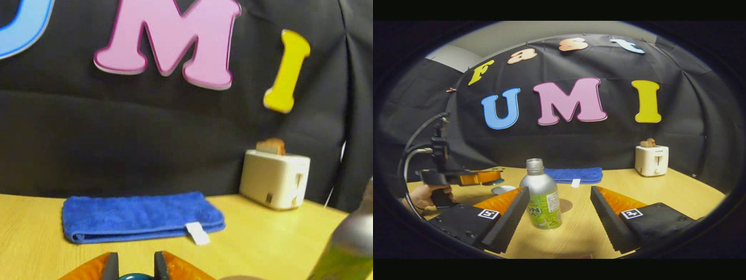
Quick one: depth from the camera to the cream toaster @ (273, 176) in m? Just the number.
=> 0.602
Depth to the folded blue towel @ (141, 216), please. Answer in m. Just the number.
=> 0.377
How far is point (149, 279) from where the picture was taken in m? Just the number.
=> 0.109
